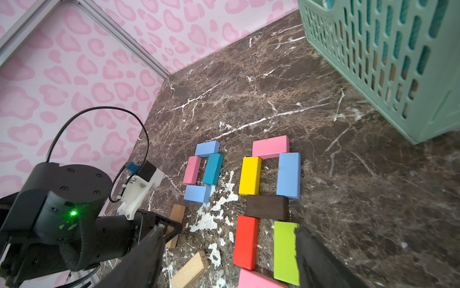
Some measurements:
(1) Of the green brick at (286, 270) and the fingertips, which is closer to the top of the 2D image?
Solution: the fingertips
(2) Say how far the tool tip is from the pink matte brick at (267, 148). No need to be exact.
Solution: 19 cm
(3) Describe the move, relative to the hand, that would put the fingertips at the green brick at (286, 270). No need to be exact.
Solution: right: 7 cm, down: 12 cm, forward: 5 cm
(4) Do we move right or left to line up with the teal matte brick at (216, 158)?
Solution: left
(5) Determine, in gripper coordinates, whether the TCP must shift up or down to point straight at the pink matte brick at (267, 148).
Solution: down
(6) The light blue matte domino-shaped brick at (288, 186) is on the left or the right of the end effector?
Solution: right
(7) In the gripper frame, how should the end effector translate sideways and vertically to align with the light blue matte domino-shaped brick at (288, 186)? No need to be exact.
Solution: right: 8 cm, down: 6 cm
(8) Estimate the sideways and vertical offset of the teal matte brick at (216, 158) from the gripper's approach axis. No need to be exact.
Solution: left: 3 cm, down: 9 cm
